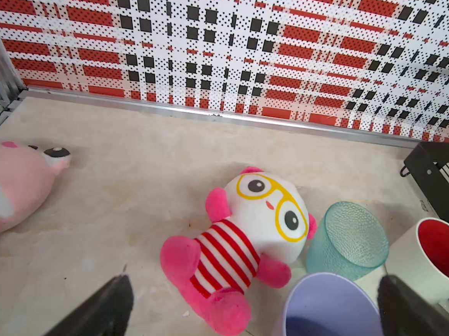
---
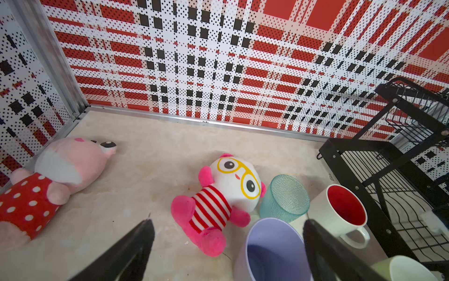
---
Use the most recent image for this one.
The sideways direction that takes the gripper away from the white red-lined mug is left.
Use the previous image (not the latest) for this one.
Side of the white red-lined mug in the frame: right.
